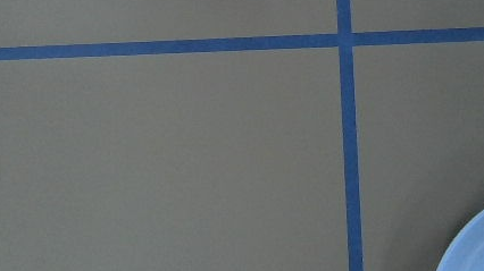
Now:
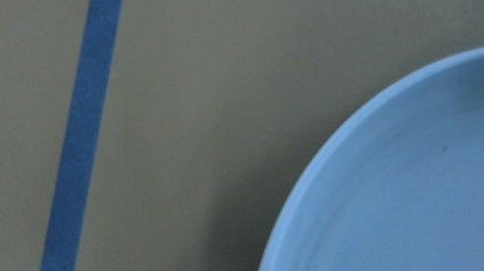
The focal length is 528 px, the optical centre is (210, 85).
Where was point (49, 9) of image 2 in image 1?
[326, 180]
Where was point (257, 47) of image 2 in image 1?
[423, 179]
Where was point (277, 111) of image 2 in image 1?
[439, 207]
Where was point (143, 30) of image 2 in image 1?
[369, 181]
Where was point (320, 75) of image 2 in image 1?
[457, 187]
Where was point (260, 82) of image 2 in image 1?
[428, 195]
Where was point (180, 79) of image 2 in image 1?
[390, 200]
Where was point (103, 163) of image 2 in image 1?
[364, 243]
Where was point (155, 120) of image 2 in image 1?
[382, 221]
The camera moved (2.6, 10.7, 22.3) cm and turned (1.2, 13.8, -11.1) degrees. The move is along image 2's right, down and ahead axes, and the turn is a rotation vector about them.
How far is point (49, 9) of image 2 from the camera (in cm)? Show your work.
Match in image 1: (326, 180)
Lens distortion: small
With the camera's turn undone = (326, 180) rotated by (-1.2, -13.8, 11.1) degrees = (177, 198)
Shift in y = 198 − 9 = 189 px
Pixels from centre = 198 − 85 = 113 px
Depth = (focal length × move down − pixels from centre × move ahead) ÷ shift = (528 × 10.7 − 113 × 22.3) ÷ 189 = (5649.6 − 2519.9) ÷ 189 = 3129.7 ÷ 189 = 16.6 cm
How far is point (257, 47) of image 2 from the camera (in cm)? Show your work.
Match in image 1: (423, 179)
Lens distortion: small
With the camera's turn undone = (423, 179) rotated by (-1.2, -13.8, 11.1) degrees = (266, 210)
Shift in y = 210 − 47 = 163 px
Pixels from centre = 210 − 85 = 125 px
Depth = (focal length × move down − pixels from centre × move ahead) ÷ shift = (528 × 10.7 − 125 × 22.3) ÷ 163 = (5649.6 − 2787.5) ÷ 163 = 2862.1 ÷ 163 = 17.6 cm
